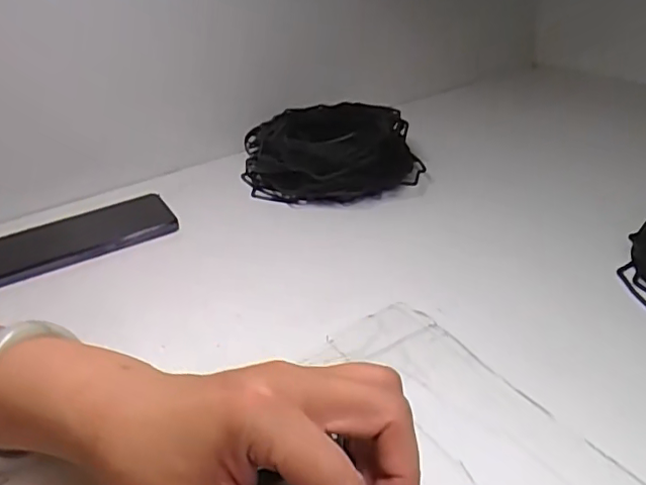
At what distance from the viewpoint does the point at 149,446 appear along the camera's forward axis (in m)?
0.207

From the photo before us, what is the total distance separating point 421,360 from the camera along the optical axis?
0.336 metres

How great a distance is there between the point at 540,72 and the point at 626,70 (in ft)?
0.452

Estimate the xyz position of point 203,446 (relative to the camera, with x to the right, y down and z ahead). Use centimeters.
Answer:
(-4.1, 7.1, 20.1)

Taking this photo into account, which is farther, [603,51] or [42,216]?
[603,51]

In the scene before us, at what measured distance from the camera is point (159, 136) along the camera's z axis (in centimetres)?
54.2

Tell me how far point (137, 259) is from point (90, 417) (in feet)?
0.859

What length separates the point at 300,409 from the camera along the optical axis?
0.212 meters

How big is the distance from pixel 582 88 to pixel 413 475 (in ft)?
2.465

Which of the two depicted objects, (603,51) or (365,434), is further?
(603,51)

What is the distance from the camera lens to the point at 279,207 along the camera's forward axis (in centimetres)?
51.9

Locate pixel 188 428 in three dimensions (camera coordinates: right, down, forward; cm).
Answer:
(-4.7, 6.6, 20.5)

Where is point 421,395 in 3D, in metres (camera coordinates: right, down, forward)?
(0.053, 0.082, 0.310)

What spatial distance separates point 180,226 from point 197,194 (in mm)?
49

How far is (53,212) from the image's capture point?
541mm

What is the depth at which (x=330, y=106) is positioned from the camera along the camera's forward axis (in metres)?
0.632

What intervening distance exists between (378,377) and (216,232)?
280 millimetres

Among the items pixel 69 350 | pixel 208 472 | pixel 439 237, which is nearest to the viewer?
pixel 208 472

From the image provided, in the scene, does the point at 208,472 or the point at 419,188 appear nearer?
the point at 208,472

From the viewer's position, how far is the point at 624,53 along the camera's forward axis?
2.555 feet

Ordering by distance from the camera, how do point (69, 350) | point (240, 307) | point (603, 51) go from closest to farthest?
1. point (69, 350)
2. point (240, 307)
3. point (603, 51)

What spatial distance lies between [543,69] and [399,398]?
0.667 m

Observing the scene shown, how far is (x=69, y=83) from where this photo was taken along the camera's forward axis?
0.536 metres
